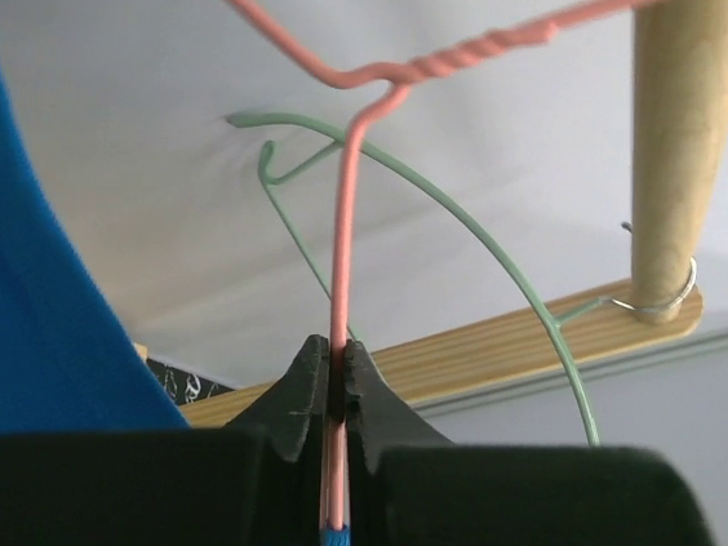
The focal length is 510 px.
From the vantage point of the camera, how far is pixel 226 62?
29.4 cm

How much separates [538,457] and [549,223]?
502 mm

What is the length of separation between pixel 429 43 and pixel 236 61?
0.115 metres

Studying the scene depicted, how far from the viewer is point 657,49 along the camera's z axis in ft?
0.451

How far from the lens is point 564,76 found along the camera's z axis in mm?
343

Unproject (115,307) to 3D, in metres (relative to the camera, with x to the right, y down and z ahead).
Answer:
(-0.269, 0.038, 0.531)

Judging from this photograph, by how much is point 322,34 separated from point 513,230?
11.39 inches

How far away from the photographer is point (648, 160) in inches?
7.22

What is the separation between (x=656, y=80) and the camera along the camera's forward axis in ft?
0.485

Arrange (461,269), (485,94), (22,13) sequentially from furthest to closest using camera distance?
(461,269) → (485,94) → (22,13)

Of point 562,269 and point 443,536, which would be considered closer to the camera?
point 443,536

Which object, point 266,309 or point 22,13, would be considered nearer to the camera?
point 22,13

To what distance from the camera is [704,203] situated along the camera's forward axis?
0.205 metres

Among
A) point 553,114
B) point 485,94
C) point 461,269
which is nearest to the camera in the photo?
point 485,94

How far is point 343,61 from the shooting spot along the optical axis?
0.305 m

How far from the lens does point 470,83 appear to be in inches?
13.21

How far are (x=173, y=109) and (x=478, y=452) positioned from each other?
0.333 m

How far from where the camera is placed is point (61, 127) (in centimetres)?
31.5

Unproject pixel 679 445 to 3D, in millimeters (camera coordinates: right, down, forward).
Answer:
(516, 283, 830)

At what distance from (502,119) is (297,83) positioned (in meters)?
0.152

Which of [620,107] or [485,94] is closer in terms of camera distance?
[485,94]

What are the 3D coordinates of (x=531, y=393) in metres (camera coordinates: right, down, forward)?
(0.315, 0.227, 0.957)

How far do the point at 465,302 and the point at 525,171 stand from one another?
9.68 inches
